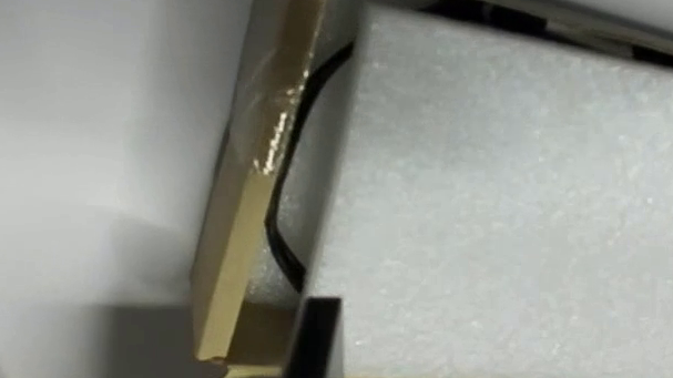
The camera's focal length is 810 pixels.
**the depth at the flat white foam slab located at (630, 198)?
Options: 24.5 cm | 52.4 cm**
24.5 cm

**Depth estimate for the surface at (448, 131), please.
Options: 14.8 cm | 9.8 cm | 34.1 cm | 22.5 cm**
22.5 cm

**What distance is the open cardboard box located at (231, 265) from the camera at?
Options: 37.4 cm | 23.4 cm**
23.4 cm

**Estimate the distance from the camera to the surface at (352, 89).
Options: 10.3 cm | 98.7 cm | 21.8 cm | 46.4 cm**
21.8 cm

**I'd like to know the distance between the flat white foam slab located at (630, 198) and the surface at (299, 120).
Options: 10.4 cm | 5.9 cm**
10.4 cm

**Distance of the surface at (455, 305) relative to the open cardboard box located at (231, 265)?
Options: 3.2 cm | 7.0 cm**
7.0 cm

**Checking: how far is the surface at (350, 305) from the surface at (273, 145)?
Options: 3.0 cm | 5.6 cm | 10.3 cm | 1.6 cm**
5.6 cm

**what depth is the surface at (301, 155) at
Options: 23.9 cm | 12.9 cm | 7.0 cm**
23.9 cm

